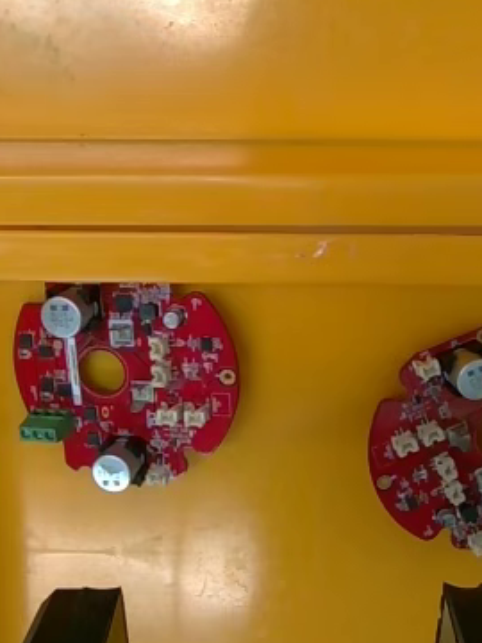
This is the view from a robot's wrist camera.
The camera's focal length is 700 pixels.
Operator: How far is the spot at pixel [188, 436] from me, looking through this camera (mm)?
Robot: 278 millimetres
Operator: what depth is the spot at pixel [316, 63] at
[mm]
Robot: 245 millimetres
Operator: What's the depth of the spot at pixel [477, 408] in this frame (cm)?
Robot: 27.3 centimetres
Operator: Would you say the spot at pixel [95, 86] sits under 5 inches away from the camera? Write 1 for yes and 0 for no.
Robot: 0
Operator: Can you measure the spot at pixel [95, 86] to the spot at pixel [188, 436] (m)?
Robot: 0.136 metres
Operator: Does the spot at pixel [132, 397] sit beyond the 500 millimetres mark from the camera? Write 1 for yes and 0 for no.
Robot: 0
